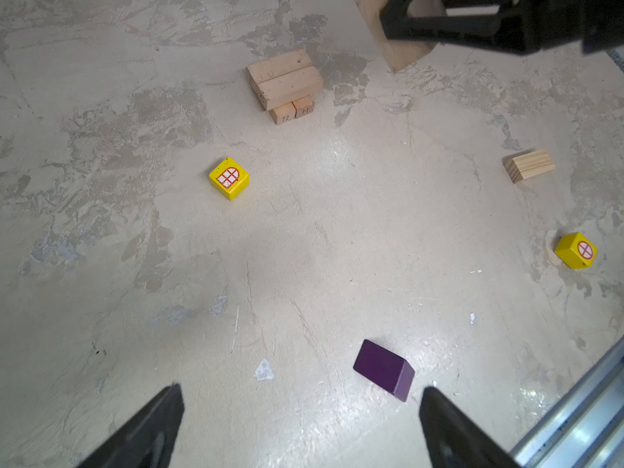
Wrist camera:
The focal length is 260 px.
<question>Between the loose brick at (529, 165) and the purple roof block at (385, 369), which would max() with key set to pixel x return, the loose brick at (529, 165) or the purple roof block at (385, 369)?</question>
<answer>the loose brick</answer>
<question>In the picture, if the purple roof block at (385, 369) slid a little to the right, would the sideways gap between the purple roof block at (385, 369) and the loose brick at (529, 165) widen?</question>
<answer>no</answer>
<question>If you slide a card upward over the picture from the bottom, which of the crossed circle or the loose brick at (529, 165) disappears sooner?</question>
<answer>the crossed circle</answer>
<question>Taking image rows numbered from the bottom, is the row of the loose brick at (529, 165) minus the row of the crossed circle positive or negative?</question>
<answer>positive</answer>
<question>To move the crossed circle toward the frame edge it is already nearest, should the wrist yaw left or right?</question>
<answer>left</answer>
